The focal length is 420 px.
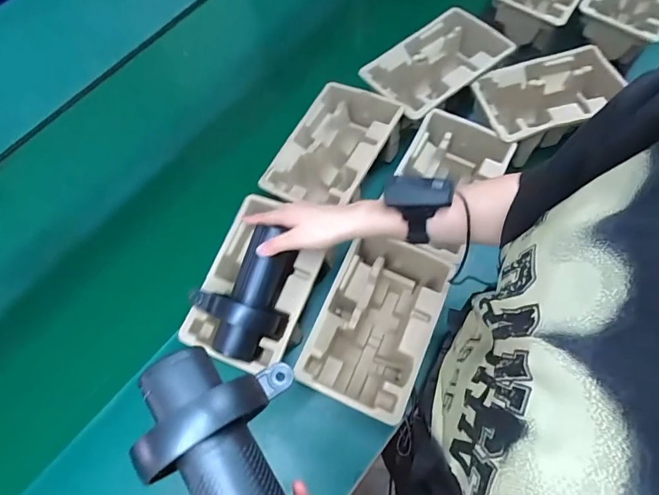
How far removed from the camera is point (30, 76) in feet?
4.09

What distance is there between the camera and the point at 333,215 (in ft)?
1.64

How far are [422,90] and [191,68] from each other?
0.73 metres

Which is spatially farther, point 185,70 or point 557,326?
point 185,70

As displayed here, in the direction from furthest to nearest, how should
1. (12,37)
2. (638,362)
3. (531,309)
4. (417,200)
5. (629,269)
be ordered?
(12,37) > (417,200) > (531,309) > (629,269) > (638,362)

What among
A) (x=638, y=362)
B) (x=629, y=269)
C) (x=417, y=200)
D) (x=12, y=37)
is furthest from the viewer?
(x=12, y=37)

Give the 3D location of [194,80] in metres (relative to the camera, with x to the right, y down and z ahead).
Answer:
(-0.386, -0.475, 1.192)

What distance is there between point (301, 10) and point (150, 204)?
2.353 feet

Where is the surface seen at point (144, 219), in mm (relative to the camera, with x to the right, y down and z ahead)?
(-461, -71, 1044)

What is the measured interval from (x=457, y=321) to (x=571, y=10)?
0.61 meters

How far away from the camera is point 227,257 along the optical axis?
59.5 cm

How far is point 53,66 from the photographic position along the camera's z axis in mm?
1242

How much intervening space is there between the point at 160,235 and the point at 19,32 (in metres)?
0.70

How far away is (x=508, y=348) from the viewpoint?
0.27m

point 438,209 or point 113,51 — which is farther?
point 113,51

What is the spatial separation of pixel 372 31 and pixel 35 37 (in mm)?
976

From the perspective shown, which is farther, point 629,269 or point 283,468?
point 283,468

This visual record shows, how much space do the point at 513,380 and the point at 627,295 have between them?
87mm

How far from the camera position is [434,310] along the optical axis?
1.792ft

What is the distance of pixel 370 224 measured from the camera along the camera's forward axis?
0.47 metres

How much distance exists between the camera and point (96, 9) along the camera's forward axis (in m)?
1.17

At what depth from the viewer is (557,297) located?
0.802 ft

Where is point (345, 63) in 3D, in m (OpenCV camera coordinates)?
(0.055, -0.620, 1.408)
